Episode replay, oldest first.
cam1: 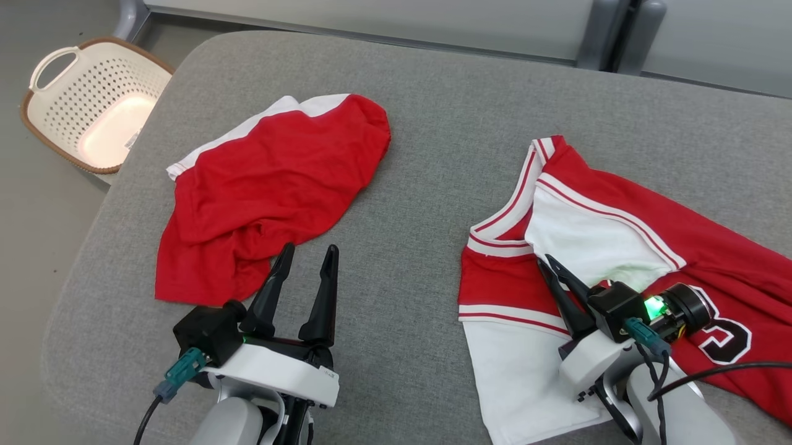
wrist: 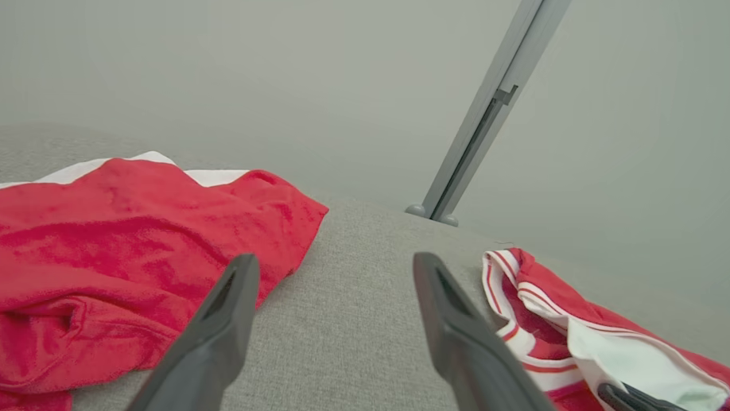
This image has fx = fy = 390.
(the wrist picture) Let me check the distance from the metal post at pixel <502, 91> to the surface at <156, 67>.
approx. 0.583m
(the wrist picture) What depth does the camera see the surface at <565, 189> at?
approx. 0.770m
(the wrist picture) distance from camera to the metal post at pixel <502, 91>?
approx. 0.693m
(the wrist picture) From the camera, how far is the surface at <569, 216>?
approx. 0.798m
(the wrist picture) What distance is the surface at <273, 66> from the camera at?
approx. 0.653m
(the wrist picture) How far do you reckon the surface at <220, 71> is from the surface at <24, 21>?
approx. 0.320m
